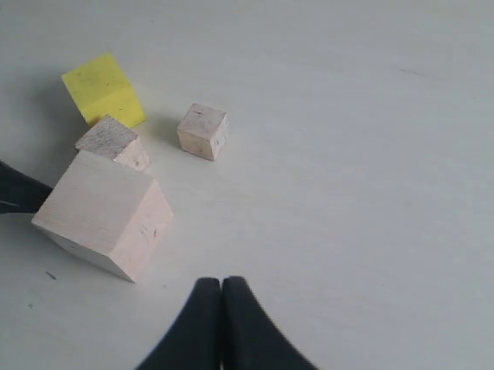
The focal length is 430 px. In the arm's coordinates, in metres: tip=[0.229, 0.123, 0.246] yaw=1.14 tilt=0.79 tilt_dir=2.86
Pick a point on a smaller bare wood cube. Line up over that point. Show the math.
Smaller bare wood cube: pixel (110, 138)
Going straight down, the gripper lands at: (256, 360)
Offset right in the picture ≈ -0.137 m
Offset up in the picture ≈ 0.203 m
Picture right, in the arm's axes = (cos(yaw), sin(yaw)) = (cos(1.14), sin(1.14)) = (0.418, 0.909)
Picture up, in the arm's axes = (-sin(yaw), cos(yaw)) = (-0.909, 0.418)
Move = offset right · picture right + offset up · picture up = -0.137 · (0.418, 0.909) + 0.203 · (-0.909, 0.418) = (-0.242, -0.040) m
Goal = tip + move = (0.229, 0.123) + (-0.242, -0.040) = (-0.013, 0.083) m
Length of the move = √((-0.242)² + (-0.040)²) = 0.245 m
Already lined up (within 0.02 m)? 0.245 ≥ 0.02, so no
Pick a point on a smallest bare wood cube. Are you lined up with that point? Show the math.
Smallest bare wood cube: pixel (202, 130)
Going straight down, the gripper lands at: (256, 360)
Offset right in the picture ≈ -0.048 m
Offset up in the picture ≈ 0.219 m
Picture right, in the arm's axes = (cos(yaw), sin(yaw)) = (cos(1.14), sin(1.14)) = (0.418, 0.909)
Picture up, in the arm's axes = (-sin(yaw), cos(yaw)) = (-0.909, 0.418)
Move = offset right · picture right + offset up · picture up = -0.048 · (0.418, 0.909) + 0.219 · (-0.909, 0.418) = (-0.219, 0.048) m
Goal = tip + move = (0.229, 0.123) + (-0.219, 0.048) = (0.010, 0.171) m
Length of the move = √((-0.219)² + 0.048²) = 0.224 m
Lined up (within 0.02 m)? 0.224 ≥ 0.02, so no
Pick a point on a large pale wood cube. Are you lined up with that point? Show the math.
Large pale wood cube: pixel (106, 212)
Going straight down, the gripper lands at: (256, 360)
Offset right in the picture ≈ -0.118 m
Offset up in the picture ≈ 0.112 m
Picture right, in the arm's axes = (cos(yaw), sin(yaw)) = (cos(1.14), sin(1.14)) = (0.418, 0.909)
Picture up, in the arm's axes = (-sin(yaw), cos(yaw)) = (-0.909, 0.418)
Move = offset right · picture right + offset up · picture up = -0.118 · (0.418, 0.909) + 0.112 · (-0.909, 0.418) = (-0.151, -0.060) m
Goal = tip + move = (0.229, 0.123) + (-0.151, -0.060) = (0.078, 0.063) m
Length of the move = √((-0.151)² + (-0.060)²) = 0.162 m
Lined up (within 0.02 m)? 0.162 ≥ 0.02, so no
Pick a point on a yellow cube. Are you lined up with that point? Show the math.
Yellow cube: pixel (100, 90)
Going straight down, the gripper lands at: (256, 360)
Offset right in the picture ≈ -0.156 m
Offset up in the picture ≈ 0.264 m
Picture right, in the arm's axes = (cos(yaw), sin(yaw)) = (cos(1.14), sin(1.14)) = (0.418, 0.909)
Picture up, in the arm's axes = (-sin(yaw), cos(yaw)) = (-0.909, 0.418)
Move = offset right · picture right + offset up · picture up = -0.156 · (0.418, 0.909) + 0.264 · (-0.909, 0.418) = (-0.305, -0.031) m
Goal = tip + move = (0.229, 0.123) + (-0.305, -0.031) = (-0.076, 0.092) m
Length of the move = √((-0.305)² + (-0.031)²) = 0.307 m
Lined up (within 0.02 m)? 0.307 ≥ 0.02, so no
